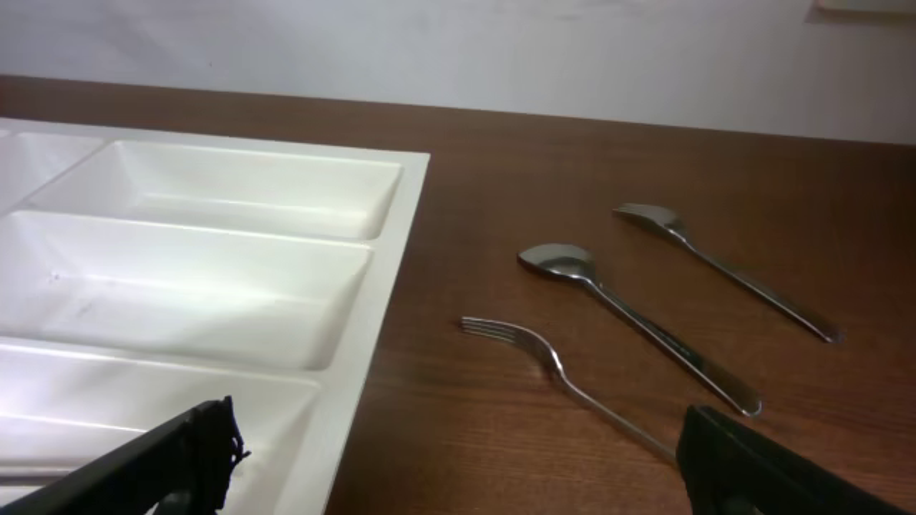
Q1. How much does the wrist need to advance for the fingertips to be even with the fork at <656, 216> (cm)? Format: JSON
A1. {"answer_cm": 31.0}

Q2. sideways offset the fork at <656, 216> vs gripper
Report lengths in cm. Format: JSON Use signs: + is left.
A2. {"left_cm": -17.4}

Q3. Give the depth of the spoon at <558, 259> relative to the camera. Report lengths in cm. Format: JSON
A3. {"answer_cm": 35.4}

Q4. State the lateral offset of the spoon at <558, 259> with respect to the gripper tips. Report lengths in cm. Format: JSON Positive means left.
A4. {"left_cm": -7.8}

